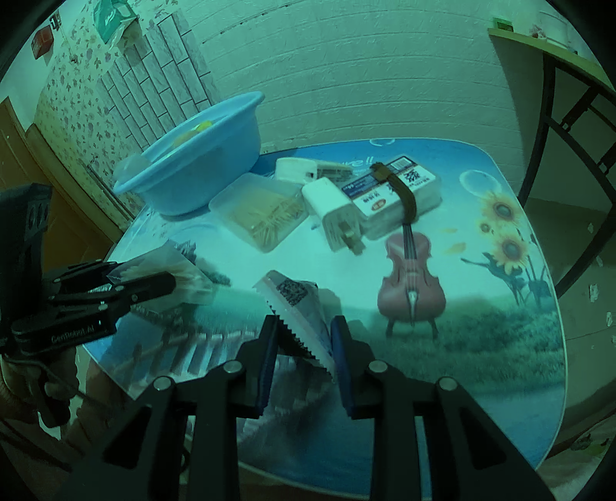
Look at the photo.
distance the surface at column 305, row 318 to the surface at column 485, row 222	16.4 centimeters
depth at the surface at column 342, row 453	9.2 centimeters
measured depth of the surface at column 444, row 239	15.5 centimeters
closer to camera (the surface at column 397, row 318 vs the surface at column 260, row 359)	the surface at column 260, row 359
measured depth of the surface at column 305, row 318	10.7 centimeters
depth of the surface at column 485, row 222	15.1 centimeters
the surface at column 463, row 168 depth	19.6 centimeters
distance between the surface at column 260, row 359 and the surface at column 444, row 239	15.0 centimeters
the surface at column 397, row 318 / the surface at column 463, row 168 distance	18.6 centimeters
